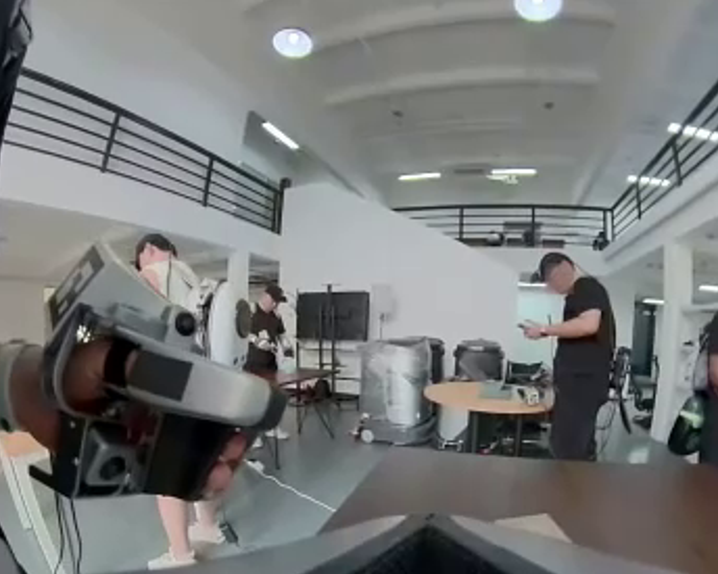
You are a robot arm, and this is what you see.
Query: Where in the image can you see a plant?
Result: No plant in this image
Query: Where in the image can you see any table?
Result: (654, 520)
